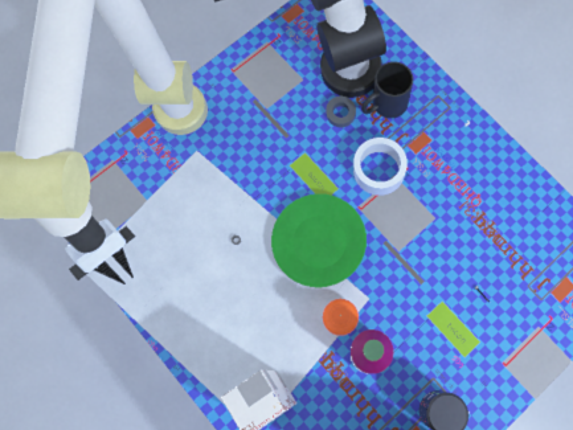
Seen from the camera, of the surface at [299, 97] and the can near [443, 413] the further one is the surface at [299, 97].
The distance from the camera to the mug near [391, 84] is 123.2 centimetres.
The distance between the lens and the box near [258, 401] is 92.5 centimetres.
